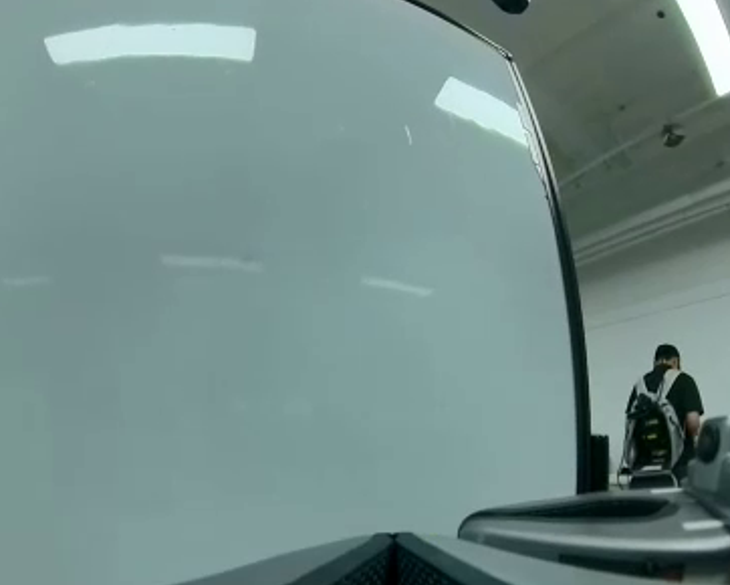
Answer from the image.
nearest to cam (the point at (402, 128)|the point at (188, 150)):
The point at (188, 150)
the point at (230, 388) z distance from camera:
0.135 meters
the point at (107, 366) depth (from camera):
0.118 meters
